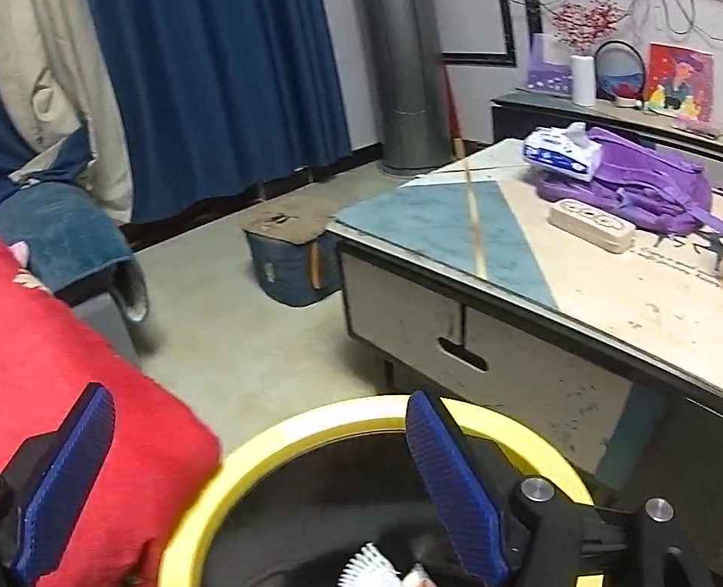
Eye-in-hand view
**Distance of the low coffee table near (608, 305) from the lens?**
56cm

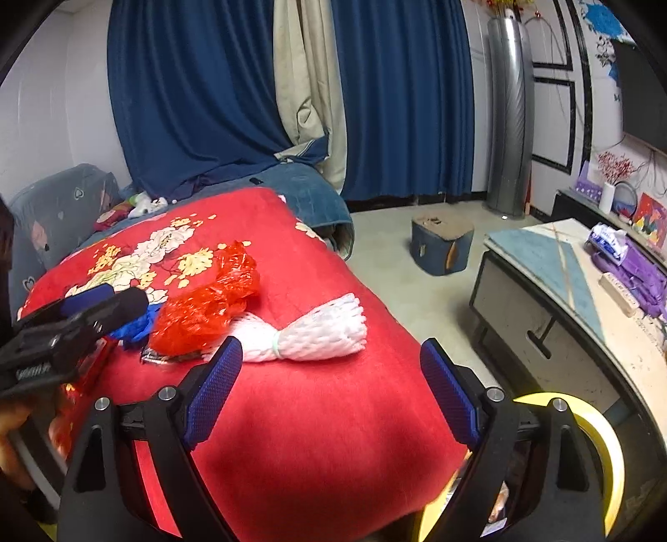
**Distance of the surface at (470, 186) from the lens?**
189cm

